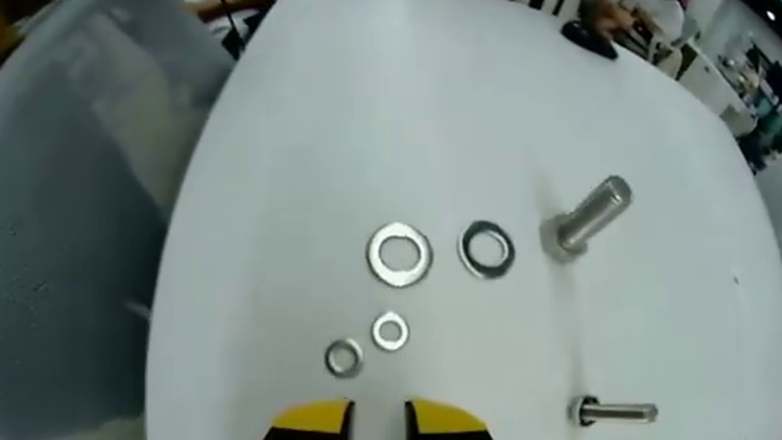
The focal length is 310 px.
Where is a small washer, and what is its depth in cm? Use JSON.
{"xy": [389, 317], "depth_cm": 15.6}
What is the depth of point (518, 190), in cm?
18.5
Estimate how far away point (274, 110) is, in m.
0.21
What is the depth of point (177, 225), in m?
0.17
